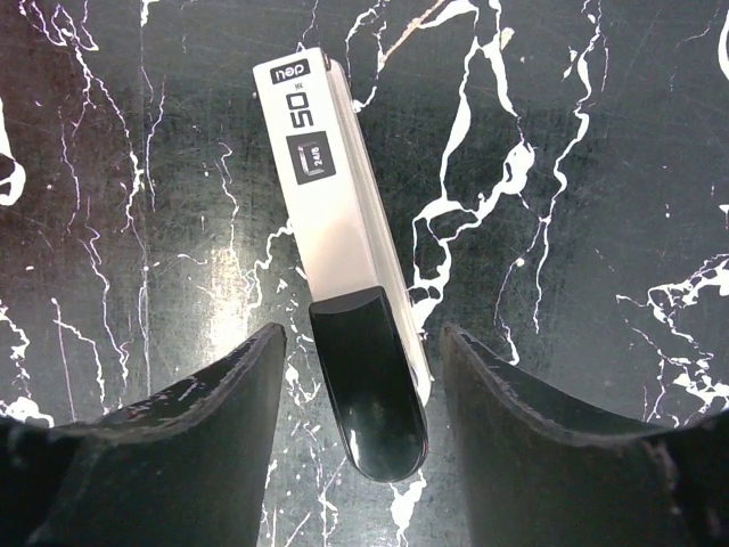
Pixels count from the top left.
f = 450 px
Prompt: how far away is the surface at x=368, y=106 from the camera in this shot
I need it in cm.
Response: 17.7 cm

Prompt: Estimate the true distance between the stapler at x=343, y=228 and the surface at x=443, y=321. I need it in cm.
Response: 7.5 cm

